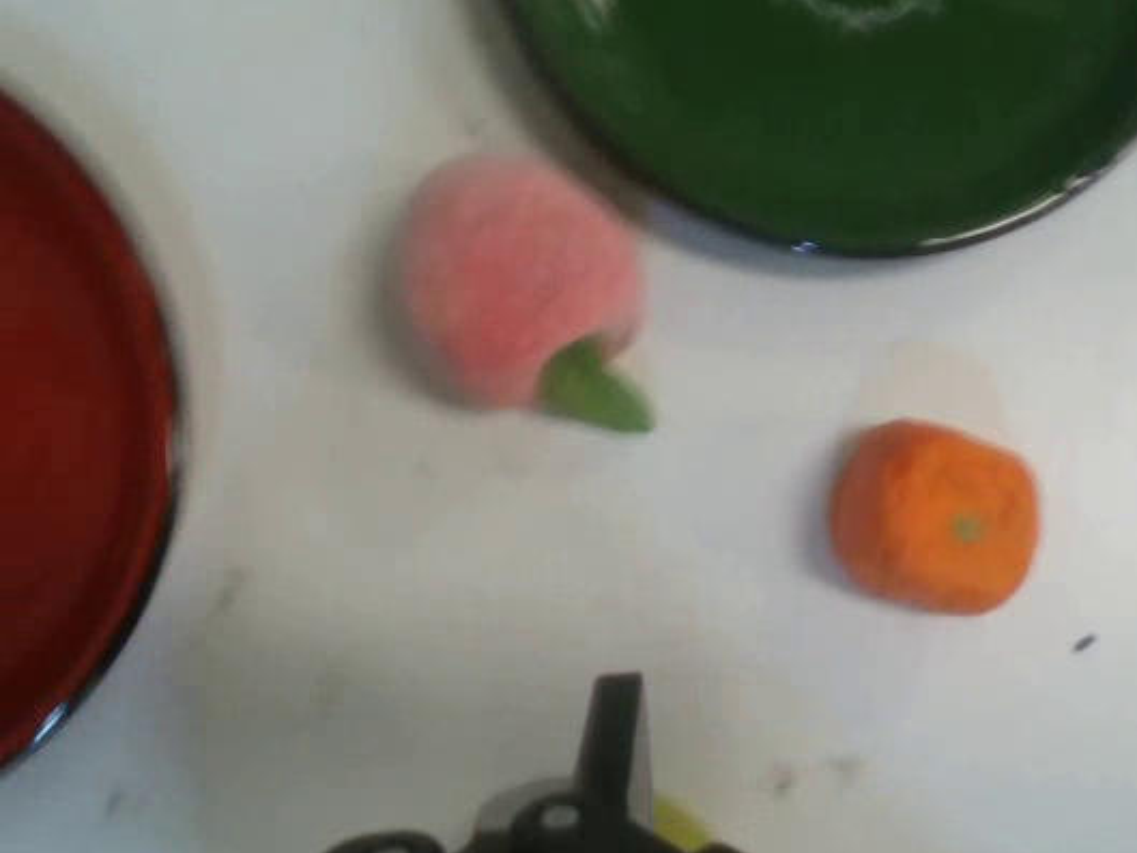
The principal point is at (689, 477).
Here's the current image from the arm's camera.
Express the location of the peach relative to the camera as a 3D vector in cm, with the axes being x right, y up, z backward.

[-4.5, 5.2, -34.7]

